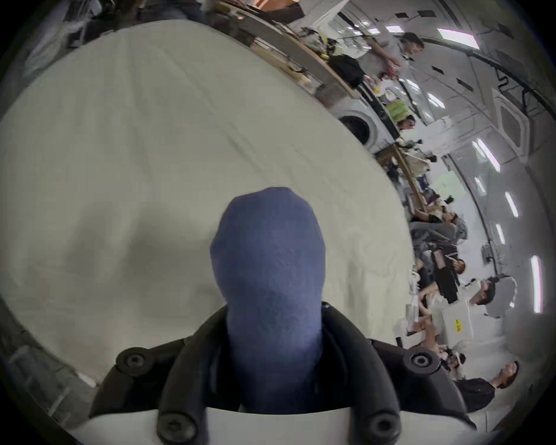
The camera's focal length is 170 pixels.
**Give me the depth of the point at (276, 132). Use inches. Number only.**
14.6

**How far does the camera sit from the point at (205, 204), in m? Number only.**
0.218

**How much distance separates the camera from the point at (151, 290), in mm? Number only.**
144

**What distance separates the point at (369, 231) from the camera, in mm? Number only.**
532

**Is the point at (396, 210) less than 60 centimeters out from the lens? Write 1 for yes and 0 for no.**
0

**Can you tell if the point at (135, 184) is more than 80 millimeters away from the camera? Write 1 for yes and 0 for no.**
1

